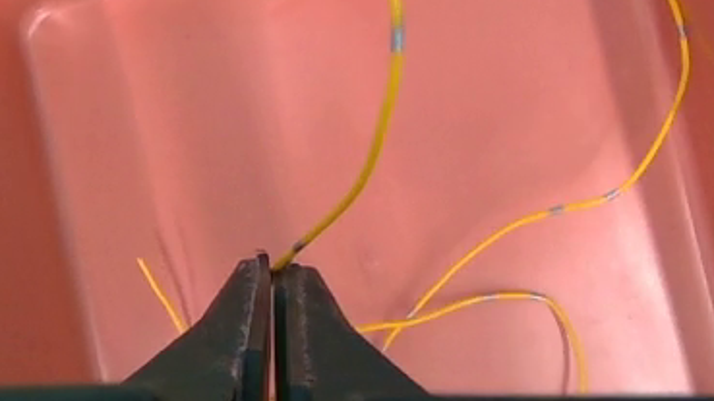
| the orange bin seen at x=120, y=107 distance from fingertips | 9.8 centimetres |
